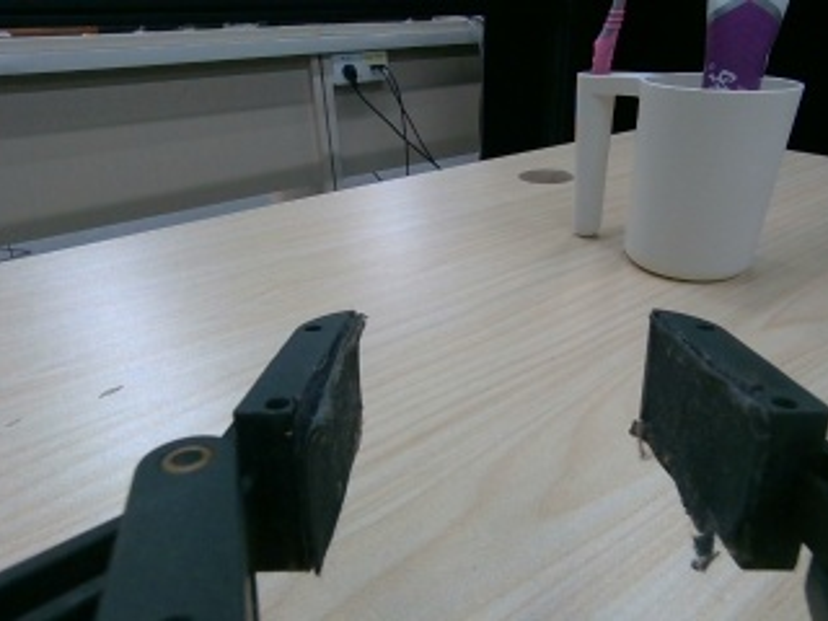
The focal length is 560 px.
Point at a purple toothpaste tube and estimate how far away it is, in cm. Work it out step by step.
Pixel: (738, 37)
Endpoints: (708, 42), (773, 46)
Size in pixels = √((773 − 708)² + (46 − 42)²) = 65 px
True size ≈ 3.0 cm
Distance = focal length × true size / size in pixels = 560 × 3.0 / 65 = 25.8 cm
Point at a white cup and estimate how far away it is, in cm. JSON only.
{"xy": [710, 135], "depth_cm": 26.1}
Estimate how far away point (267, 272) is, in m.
0.327
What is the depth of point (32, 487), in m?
0.182
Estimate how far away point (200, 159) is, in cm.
139.9
